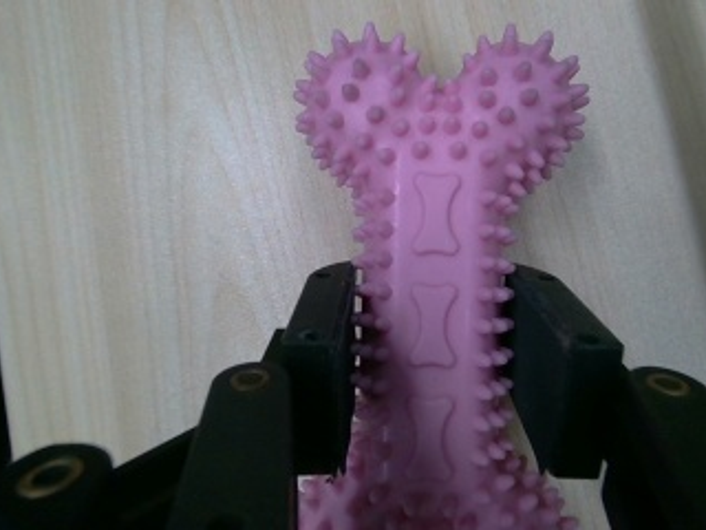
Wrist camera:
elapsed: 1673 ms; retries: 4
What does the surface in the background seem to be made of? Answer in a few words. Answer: Light wood or wood laminate
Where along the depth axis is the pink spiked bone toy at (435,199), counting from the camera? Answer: 7.5 cm
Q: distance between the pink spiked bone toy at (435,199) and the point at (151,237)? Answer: 9.1 cm
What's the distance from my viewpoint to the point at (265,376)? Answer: 6.8 cm
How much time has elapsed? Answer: 1673 ms
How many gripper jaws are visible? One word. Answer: Two
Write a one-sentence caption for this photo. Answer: A black gripper holds a pink spiked bone-shaped toy above a pale wood-grain surface.
